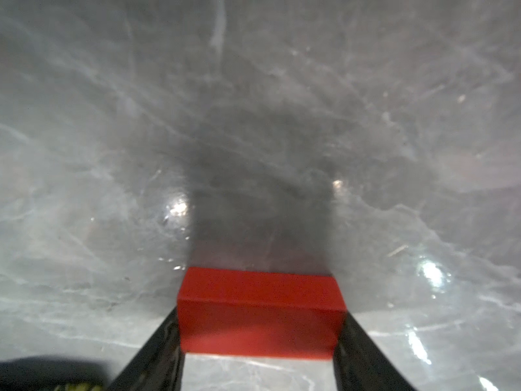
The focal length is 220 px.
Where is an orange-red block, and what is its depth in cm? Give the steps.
Position in the image: (256, 314)
Edge pixels: (177, 309), (343, 319)
Apparent span = √((343 - 177)² + (319 - 309)²) = 166 px
True span ≈ 6.0 cm
Distance = focal length × true span / apparent span = 220 × 6.0 / 166 = 8.0 cm
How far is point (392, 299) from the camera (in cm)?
9.7
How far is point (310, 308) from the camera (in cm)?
7.8
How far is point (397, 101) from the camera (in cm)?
6.4
